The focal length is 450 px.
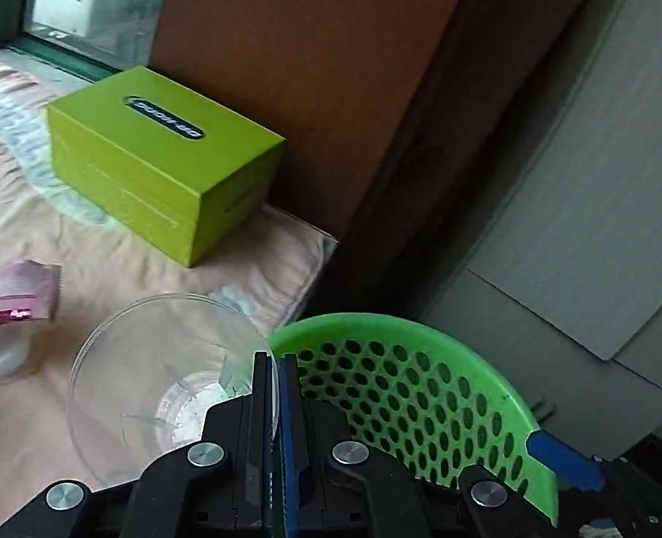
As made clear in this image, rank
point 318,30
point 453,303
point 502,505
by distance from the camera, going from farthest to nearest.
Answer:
point 453,303 > point 318,30 > point 502,505

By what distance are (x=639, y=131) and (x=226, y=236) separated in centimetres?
60.3

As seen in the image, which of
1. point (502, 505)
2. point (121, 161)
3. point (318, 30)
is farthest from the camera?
point (318, 30)

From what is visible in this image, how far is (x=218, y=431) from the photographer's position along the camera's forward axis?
0.089 metres

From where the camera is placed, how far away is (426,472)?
0.424 meters

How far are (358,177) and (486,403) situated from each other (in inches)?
10.33

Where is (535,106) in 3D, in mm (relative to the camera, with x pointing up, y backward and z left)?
(256, -643, -342)

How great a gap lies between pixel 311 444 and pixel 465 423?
34.8cm

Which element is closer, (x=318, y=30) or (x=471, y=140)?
(x=318, y=30)

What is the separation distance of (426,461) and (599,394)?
1.976 ft

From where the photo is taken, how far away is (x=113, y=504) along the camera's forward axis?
6.7cm

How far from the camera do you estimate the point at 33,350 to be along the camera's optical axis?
0.872ft

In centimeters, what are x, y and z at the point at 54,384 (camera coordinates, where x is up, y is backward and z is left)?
(-8.3, -25.9, 18.7)

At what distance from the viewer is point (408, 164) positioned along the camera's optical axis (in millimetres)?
772

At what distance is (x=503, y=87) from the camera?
657 mm

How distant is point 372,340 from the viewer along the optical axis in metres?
0.384

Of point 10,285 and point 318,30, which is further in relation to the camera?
point 318,30

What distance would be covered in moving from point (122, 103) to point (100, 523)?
1.387ft

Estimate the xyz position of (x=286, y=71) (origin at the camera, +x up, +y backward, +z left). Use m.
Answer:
(0.202, -0.427, 0.042)

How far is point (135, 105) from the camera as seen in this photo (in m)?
0.392

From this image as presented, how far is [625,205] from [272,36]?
0.574m

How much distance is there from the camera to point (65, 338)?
287 millimetres

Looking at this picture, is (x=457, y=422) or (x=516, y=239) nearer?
(x=457, y=422)
